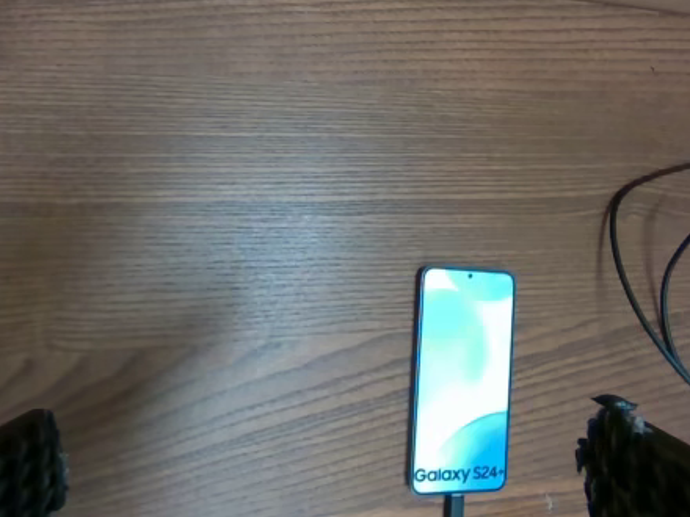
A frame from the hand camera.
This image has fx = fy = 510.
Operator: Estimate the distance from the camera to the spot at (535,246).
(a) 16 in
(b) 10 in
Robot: a
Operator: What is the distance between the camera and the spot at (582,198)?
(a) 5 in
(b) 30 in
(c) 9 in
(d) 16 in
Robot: d
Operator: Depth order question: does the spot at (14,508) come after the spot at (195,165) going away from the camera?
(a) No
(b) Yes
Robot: a
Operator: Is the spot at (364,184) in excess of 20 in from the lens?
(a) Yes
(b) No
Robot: b
